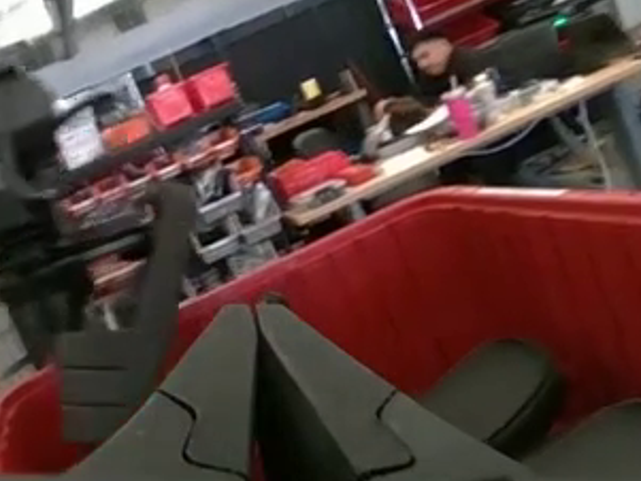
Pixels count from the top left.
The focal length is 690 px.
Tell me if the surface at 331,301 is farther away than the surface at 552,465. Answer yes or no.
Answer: yes
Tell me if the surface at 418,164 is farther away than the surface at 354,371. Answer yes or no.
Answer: yes
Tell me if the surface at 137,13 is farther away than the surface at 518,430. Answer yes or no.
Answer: yes
